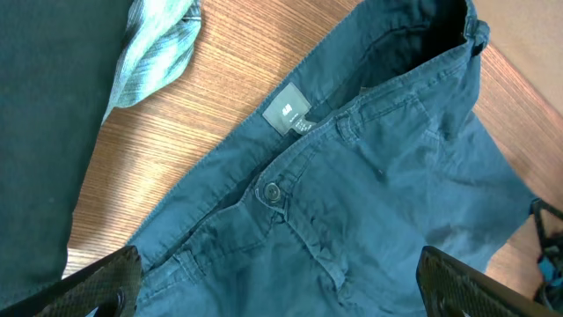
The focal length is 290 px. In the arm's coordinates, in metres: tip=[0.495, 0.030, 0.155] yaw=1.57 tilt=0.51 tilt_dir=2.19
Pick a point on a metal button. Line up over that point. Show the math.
Metal button: pixel (273, 193)
Where the gripper would land: (202, 169)
Gap right in the image ≈ 0.056 m
Gap up in the image ≈ -0.021 m
Image right, in the arm's axes = (cos(yaw), sin(yaw)) = (cos(1.57), sin(1.57)) = (0.001, 1.000)
Image up, in the arm's axes = (-sin(yaw), cos(yaw)) = (-1.000, 0.001)
Move = gap right × image right + gap up × image up = 0.056 × (0.001, 1.000) + (-0.021) × (-1.000, 0.001) = (0.021, 0.056) m
New position = tip + move = (0.495, 0.030) + (0.021, 0.056) = (0.516, 0.086) m
Length of the move = √(0.021² + 0.056²) = 0.060 m
Lined up before moving (within 0.02 m)? 0.060 ≥ 0.02, so no
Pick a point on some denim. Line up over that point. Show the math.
Denim: pixel (164, 20)
Where the gripper would land: (202, 169)
Gap right in the image ≈ -0.025 m
Gap up in the image ≈ 0.103 m
Image right, in the arm's axes = (cos(yaw), sin(yaw)) = (cos(1.57), sin(1.57)) = (0.001, 1.000)
Image up, in the arm's axes = (-sin(yaw), cos(yaw)) = (-1.000, 0.001)
Move = gap right × image right + gap up × image up = -0.025 × (0.001, 1.000) + 0.103 × (-1.000, 0.001) = (-0.103, -0.025) m
New position = tip + move = (0.495, 0.030) + (-0.103, -0.025) = (0.392, 0.005) m
Length of the move = √((-0.103)² + (-0.025)²) = 0.106 m
Lined up before moving (within 0.02 m)? 0.106 ≥ 0.02, so no
